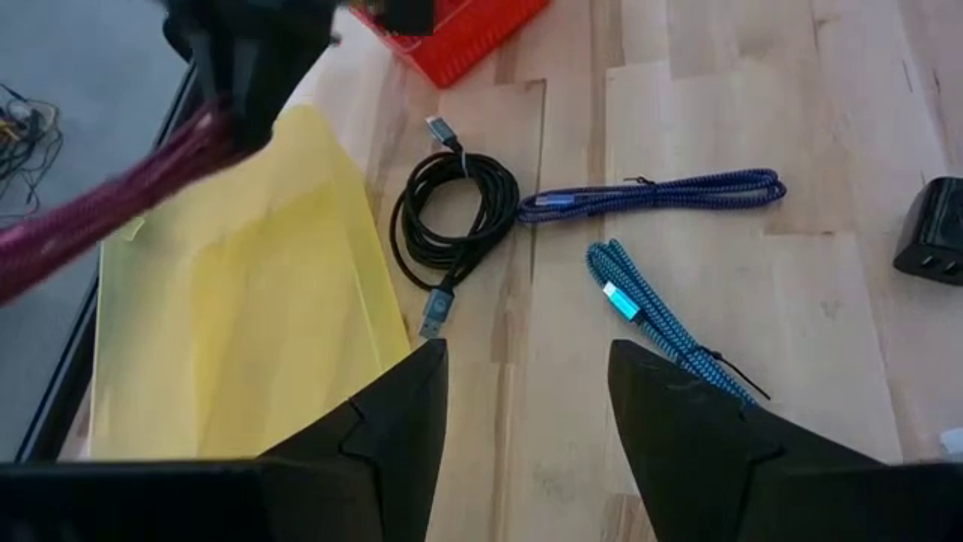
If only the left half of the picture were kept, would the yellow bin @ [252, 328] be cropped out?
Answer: No.
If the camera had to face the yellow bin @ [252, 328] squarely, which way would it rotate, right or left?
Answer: Left.
